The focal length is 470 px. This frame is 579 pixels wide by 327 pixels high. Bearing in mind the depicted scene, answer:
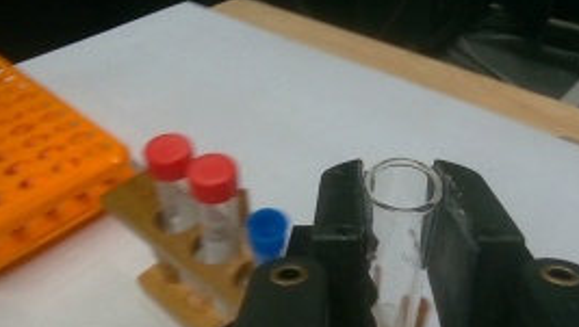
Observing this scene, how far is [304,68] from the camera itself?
1.750 feet

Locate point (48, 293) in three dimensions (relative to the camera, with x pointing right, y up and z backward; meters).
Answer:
(-0.153, -0.084, -0.322)

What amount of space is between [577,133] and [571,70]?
1.564 m

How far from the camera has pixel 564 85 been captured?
5.420 ft

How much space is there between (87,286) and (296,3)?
1647 millimetres

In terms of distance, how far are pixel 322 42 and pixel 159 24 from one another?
215 millimetres

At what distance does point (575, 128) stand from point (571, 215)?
0.156 metres

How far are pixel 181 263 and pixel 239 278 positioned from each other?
28 mm

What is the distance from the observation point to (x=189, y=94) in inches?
19.96

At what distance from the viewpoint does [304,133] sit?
0.438m

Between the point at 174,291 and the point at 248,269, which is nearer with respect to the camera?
the point at 248,269

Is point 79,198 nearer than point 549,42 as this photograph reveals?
Yes

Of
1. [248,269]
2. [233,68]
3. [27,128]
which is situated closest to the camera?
[248,269]

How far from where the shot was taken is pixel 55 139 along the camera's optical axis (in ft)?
1.221

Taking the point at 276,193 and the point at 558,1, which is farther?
the point at 558,1

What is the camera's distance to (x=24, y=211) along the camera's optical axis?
0.316m

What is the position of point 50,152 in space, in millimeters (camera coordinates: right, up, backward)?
(-171, 7, -366)

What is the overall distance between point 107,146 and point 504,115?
373mm

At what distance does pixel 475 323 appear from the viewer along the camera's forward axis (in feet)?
0.240

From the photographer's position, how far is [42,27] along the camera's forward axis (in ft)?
3.757

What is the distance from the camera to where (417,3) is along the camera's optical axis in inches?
63.58

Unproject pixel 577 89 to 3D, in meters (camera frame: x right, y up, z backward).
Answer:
(1.011, 0.261, -1.541)

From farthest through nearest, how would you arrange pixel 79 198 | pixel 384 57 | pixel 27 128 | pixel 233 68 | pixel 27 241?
pixel 384 57, pixel 233 68, pixel 27 128, pixel 79 198, pixel 27 241
